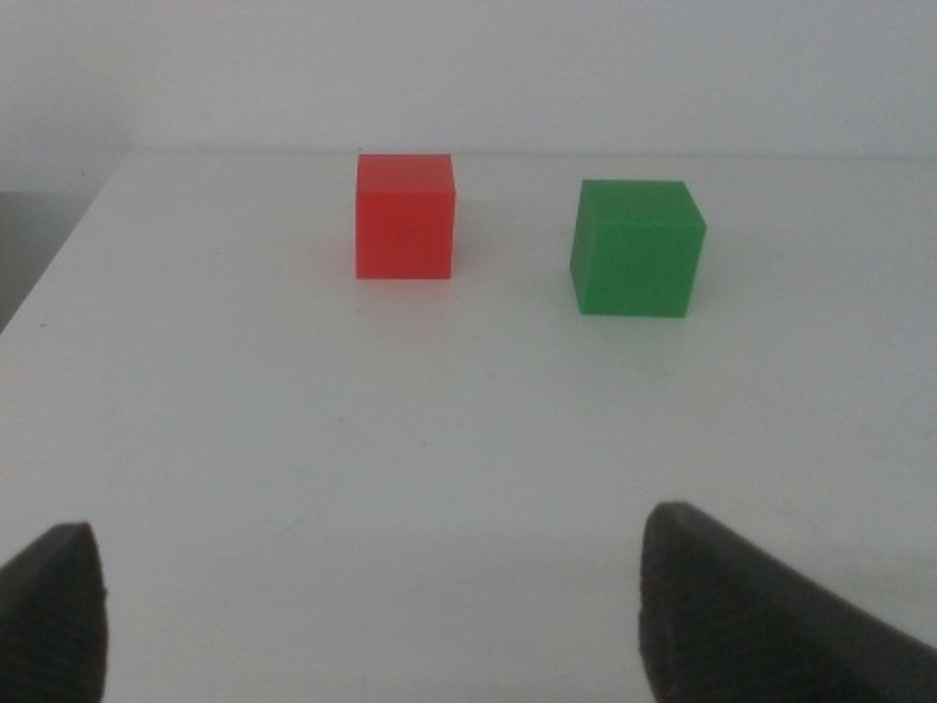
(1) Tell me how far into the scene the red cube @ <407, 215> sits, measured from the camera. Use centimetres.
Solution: 45.3 centimetres
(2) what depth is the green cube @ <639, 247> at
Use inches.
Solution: 16.3 inches
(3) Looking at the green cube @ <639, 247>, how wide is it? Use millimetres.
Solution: 61 millimetres
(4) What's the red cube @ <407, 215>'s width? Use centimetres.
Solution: 5.0 centimetres
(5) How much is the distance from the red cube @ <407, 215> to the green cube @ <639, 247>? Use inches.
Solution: 4.5 inches
